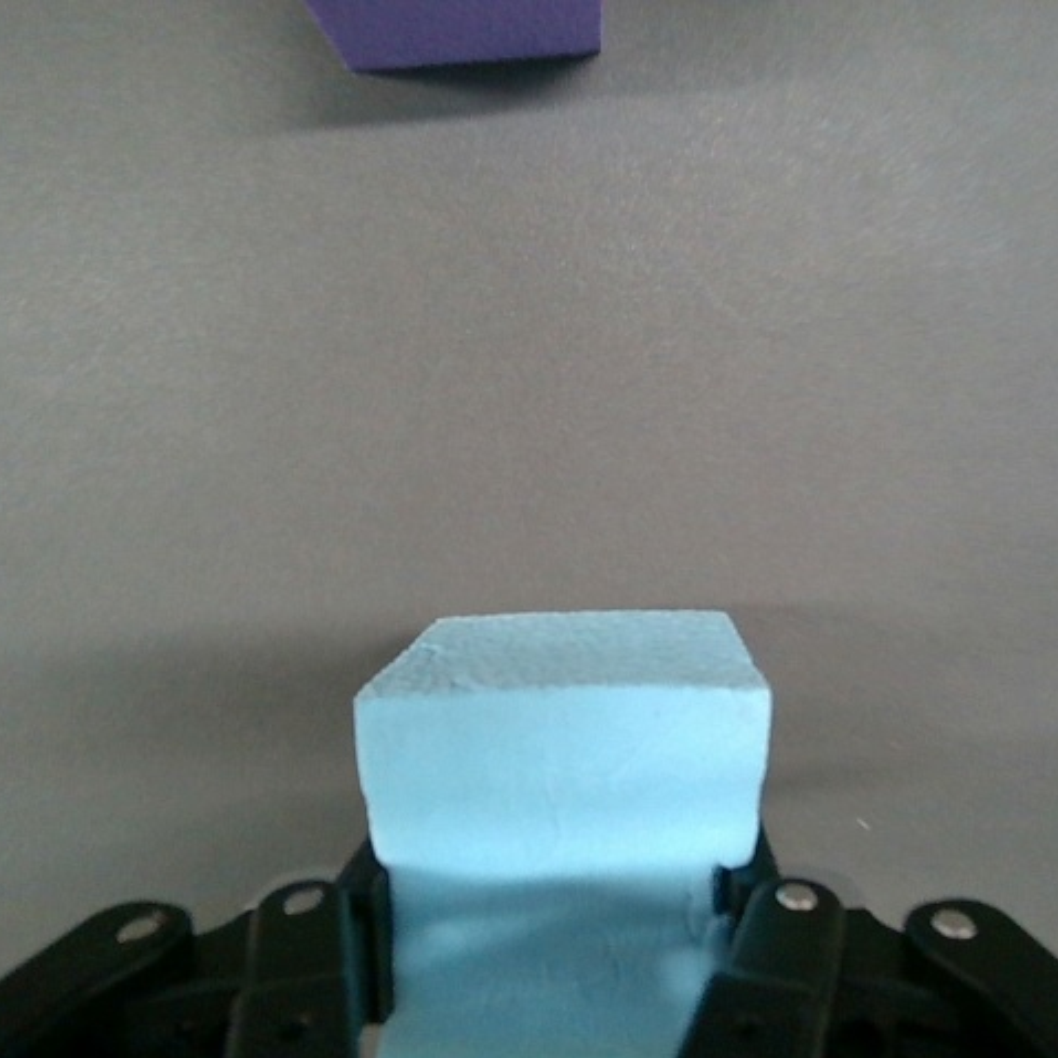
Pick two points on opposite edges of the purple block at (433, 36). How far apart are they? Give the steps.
Real size ~ 6.2 cm
Opposite edges: (325, 36), (601, 36)
Size in pixels = 601 - 325 = 276 px
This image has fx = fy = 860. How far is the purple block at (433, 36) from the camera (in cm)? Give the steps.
Depth = focal length * real size / size in pixels = 860 * 6.2 / 276 = 19.3 cm
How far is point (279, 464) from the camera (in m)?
0.215
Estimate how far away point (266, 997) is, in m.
0.093
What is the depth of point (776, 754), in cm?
23.0
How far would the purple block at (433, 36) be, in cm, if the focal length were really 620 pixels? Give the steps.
Depth = focal length * real size / size in pixels = 620 * 6.2 / 276 = 13.9 cm
